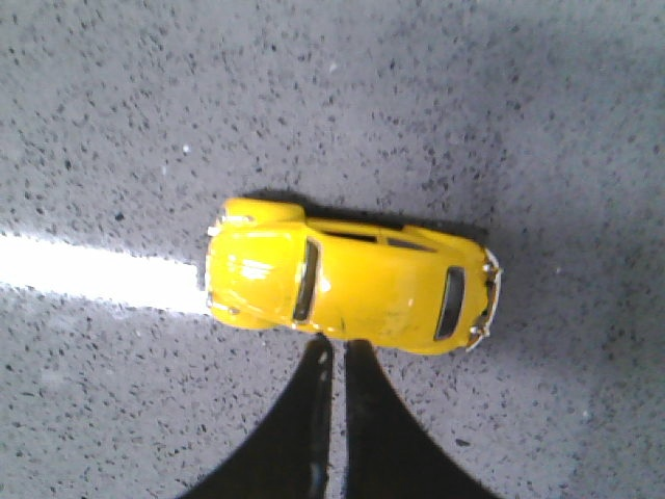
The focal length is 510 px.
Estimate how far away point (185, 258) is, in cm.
19.8
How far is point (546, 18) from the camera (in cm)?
19.9
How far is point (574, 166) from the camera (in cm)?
20.4
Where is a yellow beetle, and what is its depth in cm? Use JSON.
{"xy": [414, 290], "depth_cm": 16.6}
